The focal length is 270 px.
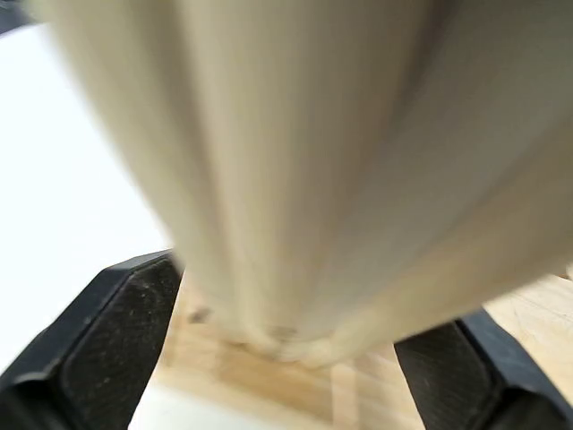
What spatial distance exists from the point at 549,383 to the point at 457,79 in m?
0.060

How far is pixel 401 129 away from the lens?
0.042m

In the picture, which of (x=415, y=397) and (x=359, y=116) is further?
(x=415, y=397)

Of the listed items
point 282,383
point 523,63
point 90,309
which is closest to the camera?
point 523,63

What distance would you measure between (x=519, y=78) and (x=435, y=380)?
0.065m

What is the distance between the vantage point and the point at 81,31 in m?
0.052

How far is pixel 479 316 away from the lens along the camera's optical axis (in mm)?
62

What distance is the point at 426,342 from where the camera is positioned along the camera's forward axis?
69 mm

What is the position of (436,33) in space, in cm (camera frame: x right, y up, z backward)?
(2.0, 2.6, -3.5)

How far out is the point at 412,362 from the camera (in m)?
0.075

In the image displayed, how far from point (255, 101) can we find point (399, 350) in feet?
0.242

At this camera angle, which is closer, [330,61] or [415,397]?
[330,61]

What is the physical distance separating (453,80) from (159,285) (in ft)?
0.256

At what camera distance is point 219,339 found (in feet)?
0.342

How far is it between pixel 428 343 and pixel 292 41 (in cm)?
7.2

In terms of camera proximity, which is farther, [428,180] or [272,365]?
[272,365]

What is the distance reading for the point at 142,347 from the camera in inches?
2.73

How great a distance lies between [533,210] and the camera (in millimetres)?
42

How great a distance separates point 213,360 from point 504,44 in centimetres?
11.2

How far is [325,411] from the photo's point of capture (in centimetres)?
10.4

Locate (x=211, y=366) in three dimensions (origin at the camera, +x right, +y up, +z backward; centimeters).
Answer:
(-2.8, -4.9, -10.1)

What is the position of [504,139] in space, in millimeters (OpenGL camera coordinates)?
(31, 14, -39)

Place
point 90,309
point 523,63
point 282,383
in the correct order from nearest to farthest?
1. point 523,63
2. point 90,309
3. point 282,383
